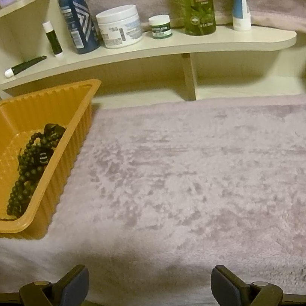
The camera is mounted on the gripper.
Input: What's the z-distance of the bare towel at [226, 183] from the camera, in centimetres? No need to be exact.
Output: Looks like 30 centimetres.
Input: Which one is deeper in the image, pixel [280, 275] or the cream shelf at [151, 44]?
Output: The cream shelf at [151, 44], I'd say.
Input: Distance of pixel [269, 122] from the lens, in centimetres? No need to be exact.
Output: The camera is 37 centimetres from pixel [269, 122].
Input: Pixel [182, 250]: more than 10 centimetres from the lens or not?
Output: yes
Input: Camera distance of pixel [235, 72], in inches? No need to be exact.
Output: Its depth is about 19 inches.
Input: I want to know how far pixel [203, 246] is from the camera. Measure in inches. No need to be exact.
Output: It's roughly 10 inches from the lens.
